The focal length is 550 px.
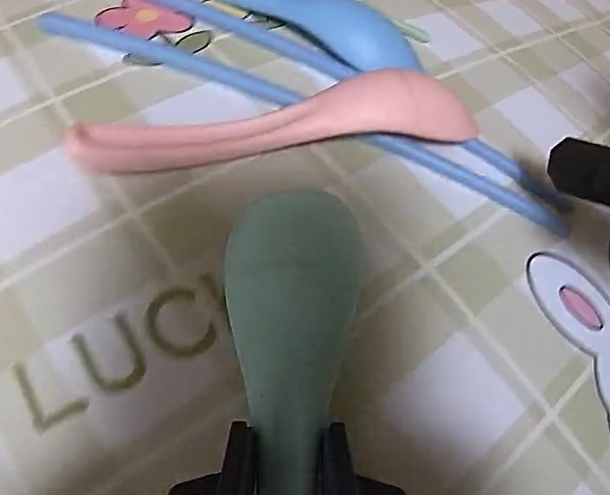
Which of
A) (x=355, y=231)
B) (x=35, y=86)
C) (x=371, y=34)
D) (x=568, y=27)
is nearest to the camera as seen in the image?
(x=355, y=231)

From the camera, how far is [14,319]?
0.432ft

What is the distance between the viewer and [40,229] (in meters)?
0.148

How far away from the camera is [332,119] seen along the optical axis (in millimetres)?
179

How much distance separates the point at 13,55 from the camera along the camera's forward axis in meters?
0.187

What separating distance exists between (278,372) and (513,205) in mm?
114

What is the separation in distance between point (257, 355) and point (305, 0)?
15.3cm

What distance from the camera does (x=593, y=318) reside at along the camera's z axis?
171mm

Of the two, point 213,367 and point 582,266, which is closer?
point 213,367

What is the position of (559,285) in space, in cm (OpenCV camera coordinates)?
(8.9, 1.2, 17.5)

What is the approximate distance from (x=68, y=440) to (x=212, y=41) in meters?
0.160

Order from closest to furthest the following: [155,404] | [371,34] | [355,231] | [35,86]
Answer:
[155,404]
[355,231]
[35,86]
[371,34]

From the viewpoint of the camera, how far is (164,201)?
0.161m

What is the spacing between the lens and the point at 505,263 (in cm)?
17.5

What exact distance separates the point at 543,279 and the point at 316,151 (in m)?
0.089

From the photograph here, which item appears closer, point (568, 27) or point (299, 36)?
point (299, 36)

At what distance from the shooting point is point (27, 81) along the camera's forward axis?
0.180 metres

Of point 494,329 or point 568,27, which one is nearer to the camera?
point 494,329

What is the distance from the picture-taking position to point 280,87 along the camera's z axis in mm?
193

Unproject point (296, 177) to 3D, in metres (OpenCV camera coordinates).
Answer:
(-0.003, -0.023, 0.176)

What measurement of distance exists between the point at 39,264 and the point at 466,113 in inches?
6.11

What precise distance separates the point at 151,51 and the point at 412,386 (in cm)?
15.0

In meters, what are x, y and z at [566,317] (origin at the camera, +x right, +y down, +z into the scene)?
(0.088, 0.022, 0.168)
